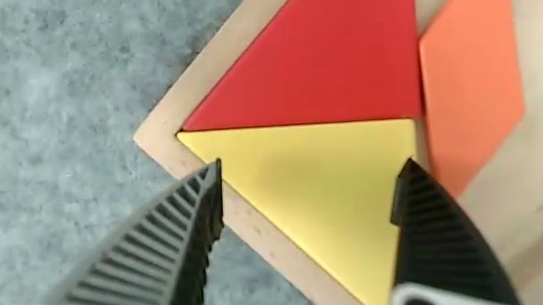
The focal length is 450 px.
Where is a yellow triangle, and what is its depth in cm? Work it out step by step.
Location: (320, 180)
Edges: (279, 228), (375, 121)
Apparent size = sqrt((375 - 279)^2 + (228 - 121)^2) = 144 px
Real size: about 4.1 cm
Depth = focal length * real size / apparent size = 450 * 4.1 / 144 = 12.8 cm
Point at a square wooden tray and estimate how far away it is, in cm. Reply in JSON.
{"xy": [528, 201], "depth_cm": 13.0}
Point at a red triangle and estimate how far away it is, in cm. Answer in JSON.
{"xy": [334, 59], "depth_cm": 12.4}
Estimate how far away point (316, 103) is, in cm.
12.6
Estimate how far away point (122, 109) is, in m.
0.143
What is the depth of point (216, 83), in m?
0.130
